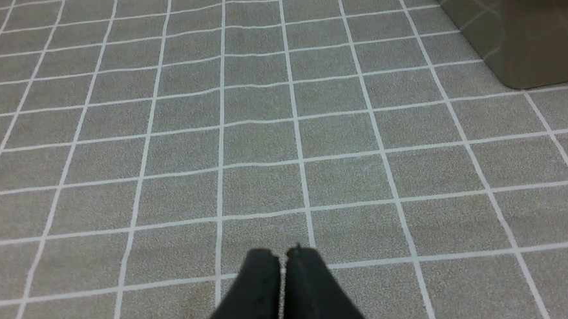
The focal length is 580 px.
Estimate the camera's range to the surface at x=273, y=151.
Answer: roughly 13.3 inches
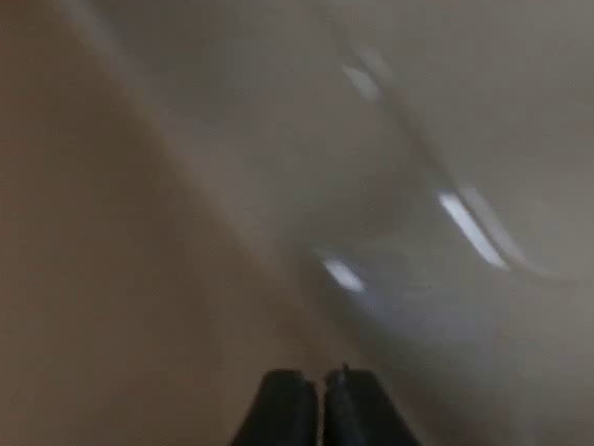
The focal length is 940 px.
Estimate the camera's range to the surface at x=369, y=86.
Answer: roughly 5.8 inches
